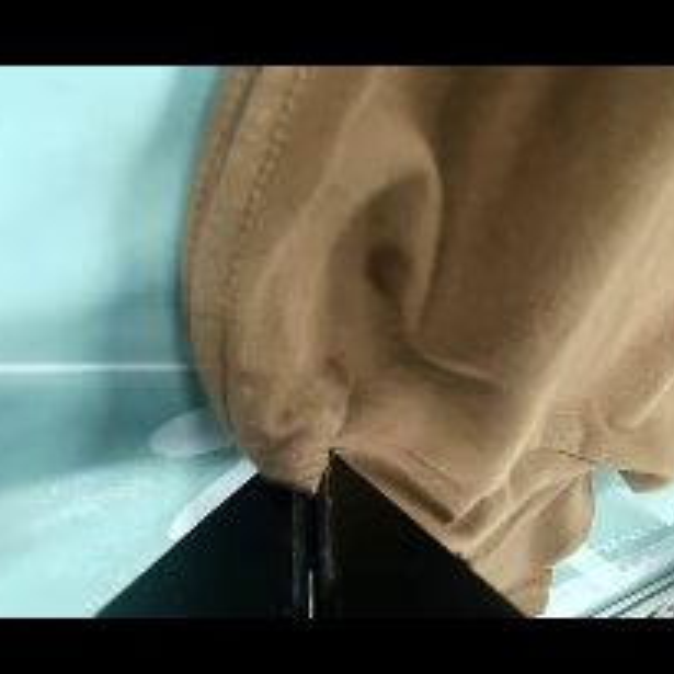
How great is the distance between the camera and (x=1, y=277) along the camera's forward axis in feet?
0.36

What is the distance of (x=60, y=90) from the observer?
4.04 inches

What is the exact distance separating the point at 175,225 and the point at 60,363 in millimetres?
29

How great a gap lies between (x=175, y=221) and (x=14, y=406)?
1.53 inches

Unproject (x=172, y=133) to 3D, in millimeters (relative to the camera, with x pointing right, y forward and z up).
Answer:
(-24, 115, 30)

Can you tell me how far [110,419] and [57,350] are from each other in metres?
0.02

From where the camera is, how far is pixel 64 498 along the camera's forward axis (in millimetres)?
140

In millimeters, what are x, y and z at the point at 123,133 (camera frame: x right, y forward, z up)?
(-30, 111, 29)

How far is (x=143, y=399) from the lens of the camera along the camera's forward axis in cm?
13.8

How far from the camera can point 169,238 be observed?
124 mm

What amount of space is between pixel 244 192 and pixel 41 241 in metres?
0.03

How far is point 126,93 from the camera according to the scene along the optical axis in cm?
10.8

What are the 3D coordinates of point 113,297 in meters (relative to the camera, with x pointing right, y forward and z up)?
(-0.035, 0.124, 0.006)

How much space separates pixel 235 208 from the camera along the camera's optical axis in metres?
0.12

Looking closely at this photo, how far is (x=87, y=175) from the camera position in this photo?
0.11 metres

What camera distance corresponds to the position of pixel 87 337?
0.409ft
